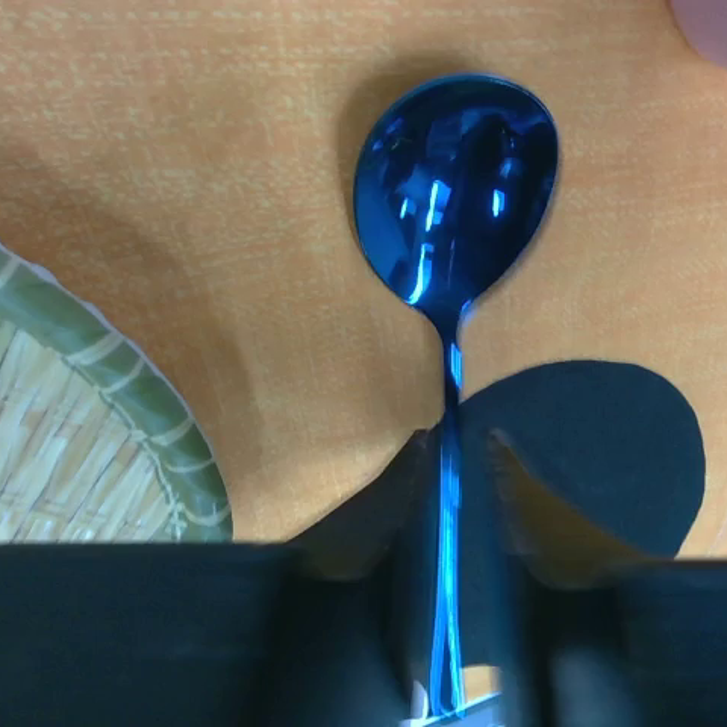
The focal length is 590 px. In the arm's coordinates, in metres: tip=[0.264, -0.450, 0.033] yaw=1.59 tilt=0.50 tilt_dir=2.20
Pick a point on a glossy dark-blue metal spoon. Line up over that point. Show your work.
Glossy dark-blue metal spoon: pixel (459, 162)
Spot straight below the gripper: (444, 424)
Offset right in the image ≈ 0.000 m
Offset up in the image ≈ 0.070 m
Image right, in the arm's axes = (cos(yaw), sin(yaw)) = (cos(1.59), sin(1.59)) = (-0.019, 1.000)
Image up, in the arm's axes = (-sin(yaw), cos(yaw)) = (-1.000, -0.019)
Move = offset right × image right + offset up × image up = 0.000 × (-0.019, 1.000) + 0.070 × (-1.000, -0.019) = (-0.070, -0.001) m
Target = tip + move = (0.264, -0.450) + (-0.070, -0.001) = (0.194, -0.451) m
Distance to move = √((-0.070)² + (-0.001)²) = 0.070 m
Lined up before moving (within 0.02 m)? 0.070 ≥ 0.02, so no
